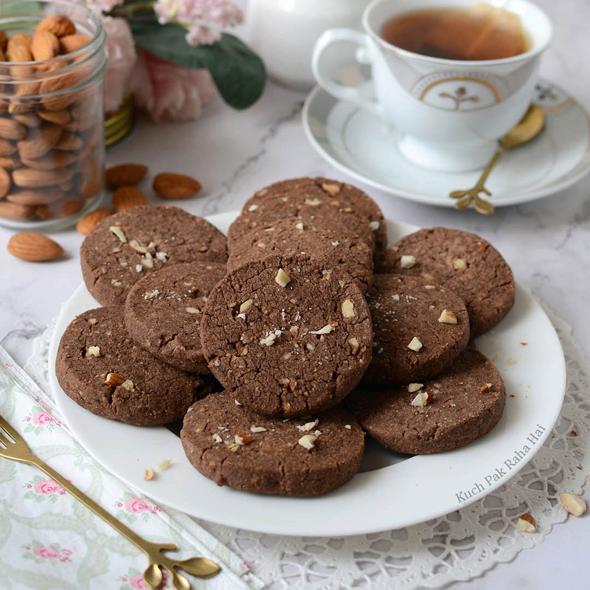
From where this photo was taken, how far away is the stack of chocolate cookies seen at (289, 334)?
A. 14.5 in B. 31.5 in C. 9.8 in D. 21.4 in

A.

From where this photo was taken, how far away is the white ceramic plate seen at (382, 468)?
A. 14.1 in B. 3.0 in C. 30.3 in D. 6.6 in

A.

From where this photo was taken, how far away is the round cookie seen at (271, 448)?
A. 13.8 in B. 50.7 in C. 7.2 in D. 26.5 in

A.

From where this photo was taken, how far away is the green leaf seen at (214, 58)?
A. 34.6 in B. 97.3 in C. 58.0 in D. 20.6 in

D.

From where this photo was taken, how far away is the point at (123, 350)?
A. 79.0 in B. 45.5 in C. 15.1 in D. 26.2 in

C.

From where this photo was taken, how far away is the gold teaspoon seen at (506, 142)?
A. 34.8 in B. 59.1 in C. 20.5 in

C.

